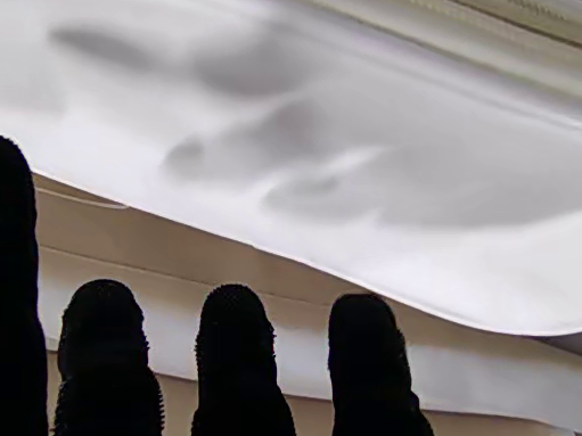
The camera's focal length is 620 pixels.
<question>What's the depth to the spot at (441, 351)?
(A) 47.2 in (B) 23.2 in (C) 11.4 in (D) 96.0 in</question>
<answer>(B) 23.2 in</answer>
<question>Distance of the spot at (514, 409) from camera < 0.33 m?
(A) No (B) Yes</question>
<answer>(A) No</answer>
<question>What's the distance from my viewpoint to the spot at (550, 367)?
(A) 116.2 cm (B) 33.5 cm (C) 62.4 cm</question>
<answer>(C) 62.4 cm</answer>
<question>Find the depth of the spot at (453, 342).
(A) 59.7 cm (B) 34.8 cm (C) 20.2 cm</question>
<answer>(A) 59.7 cm</answer>
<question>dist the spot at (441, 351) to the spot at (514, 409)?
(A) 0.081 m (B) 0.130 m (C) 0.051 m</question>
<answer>(A) 0.081 m</answer>
